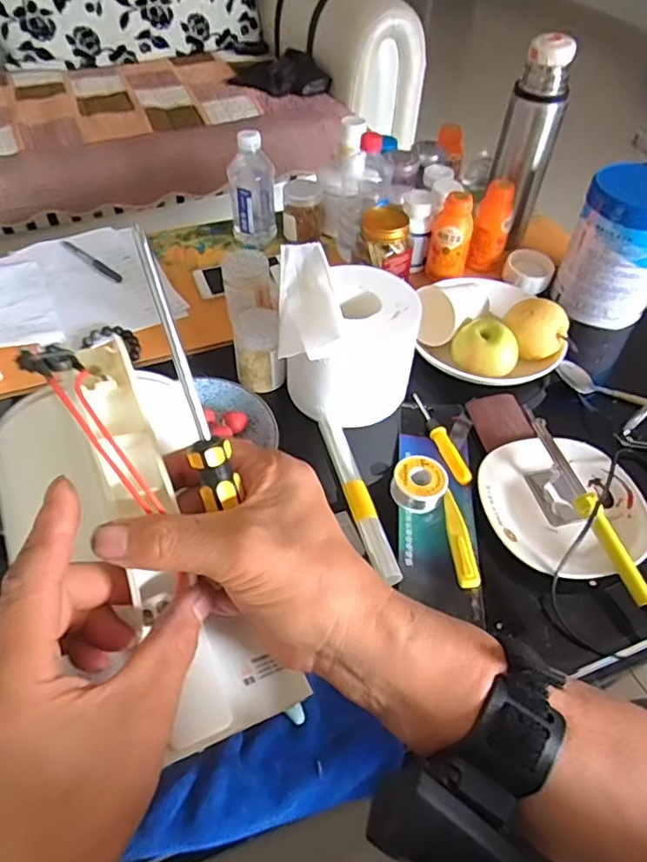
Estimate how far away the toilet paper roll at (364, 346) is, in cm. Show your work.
Opposite edges: (351, 265), (351, 429)
Real span parallel to the image plane ≈ 18.7 cm
Span in pixels = 429 - 265 = 164 px
Focal length ≈ 570 px
Depth = focal length · real span / span in pixels = 570 · 18.7 / 164 = 65.0 cm
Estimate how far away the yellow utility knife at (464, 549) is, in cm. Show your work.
Opposite edges: (449, 489), (480, 625)
Real span parallel to the image plane ≈ 13.7 cm
Span in pixels = √((480 - 449)² + (625 - 489)²) = 139 px
Depth = focal length · real span / span in pixels = 570 · 13.7 / 139 = 56.2 cm
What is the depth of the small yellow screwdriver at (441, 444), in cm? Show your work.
Opposite edges: (413, 393), (468, 485)
Real span parallel to the image plane ≈ 12.3 cm
Span in pixels = √((468 - 413)² + (485 - 393)²) = 107 px
Depth = focal length · real span / span in pixels = 570 · 12.3 / 107 = 65.5 cm
